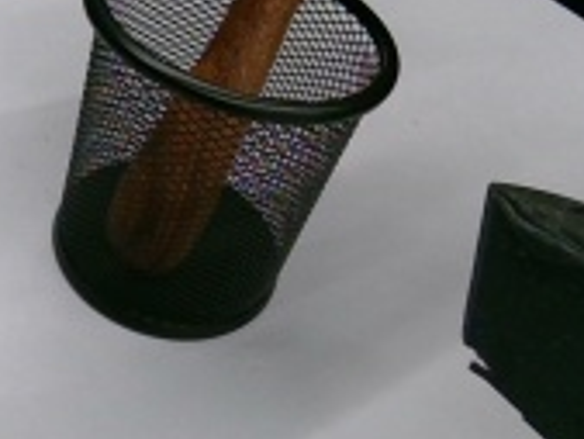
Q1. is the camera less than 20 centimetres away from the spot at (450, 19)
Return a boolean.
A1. False

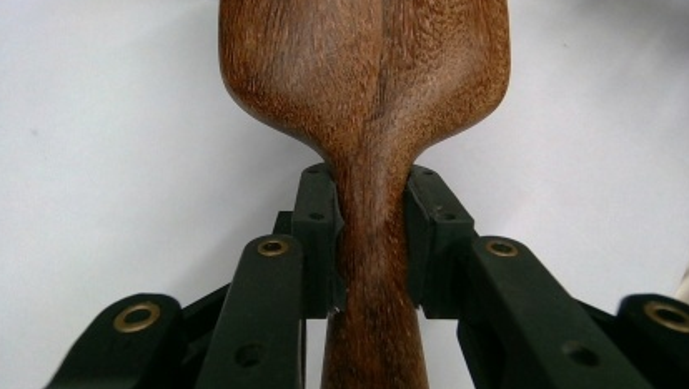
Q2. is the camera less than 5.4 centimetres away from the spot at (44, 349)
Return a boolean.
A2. False

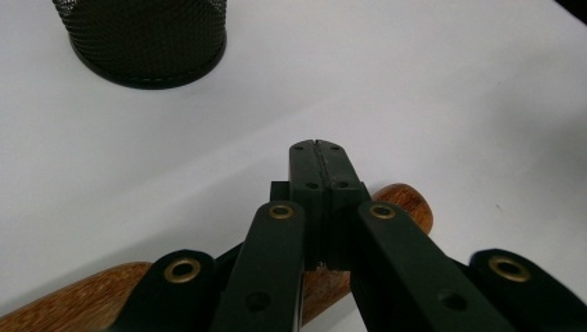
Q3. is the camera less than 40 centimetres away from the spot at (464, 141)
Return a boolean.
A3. True

